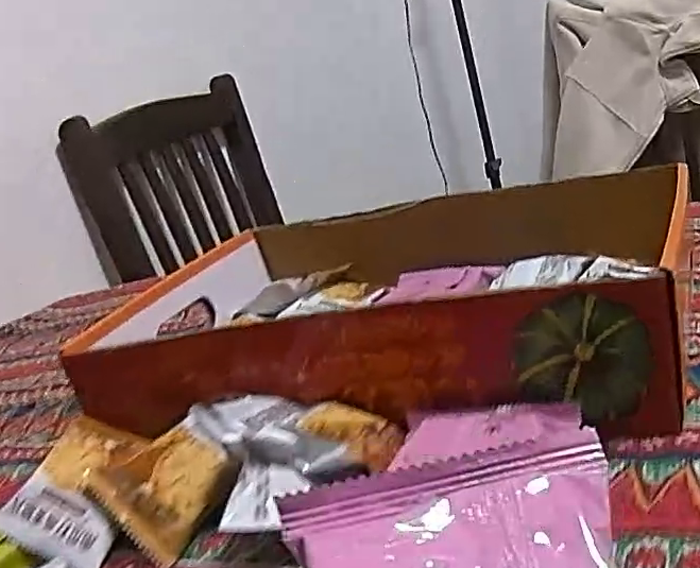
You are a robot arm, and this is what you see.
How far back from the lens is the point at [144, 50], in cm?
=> roughly 119.0 cm
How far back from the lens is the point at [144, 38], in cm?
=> roughly 119.1 cm
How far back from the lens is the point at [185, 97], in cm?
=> roughly 123.9 cm
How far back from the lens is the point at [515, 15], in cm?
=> roughly 178.3 cm
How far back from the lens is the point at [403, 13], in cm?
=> roughly 181.8 cm
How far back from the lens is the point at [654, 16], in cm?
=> roughly 114.8 cm
